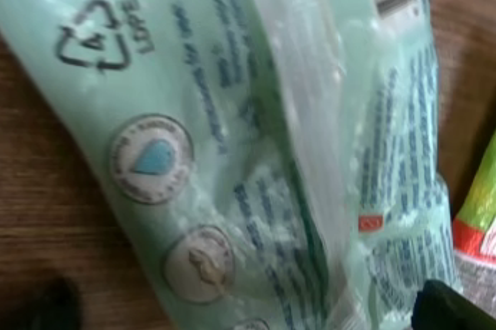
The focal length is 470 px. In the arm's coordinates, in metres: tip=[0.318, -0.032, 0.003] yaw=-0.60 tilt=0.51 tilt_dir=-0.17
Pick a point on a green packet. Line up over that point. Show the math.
Green packet: at (210, 12)
Spot straight below the gripper: (242, 306)
Offset right in the picture ≈ -0.013 m
Offset up in the picture ≈ 0.058 m
Picture right, in the arm's axes = (cos(yaw), sin(yaw)) = (cos(-0.60), sin(-0.60)) = (0.825, -0.565)
Picture up, in the arm's axes = (-sin(yaw), cos(yaw)) = (0.565, 0.825)
Move = offset right * picture right + offset up * picture up = -0.013 * (0.825, -0.565) + 0.058 * (0.565, 0.825) = (0.022, 0.055) m
New position = tip + move = (0.318, -0.032) + (0.022, 0.055) = (0.340, 0.023) m
Length of the move = sqrt(0.022^2 + 0.055^2) = 0.059 m
Lined up already (within 0.02 m)? 0.059 >= 0.02, so no
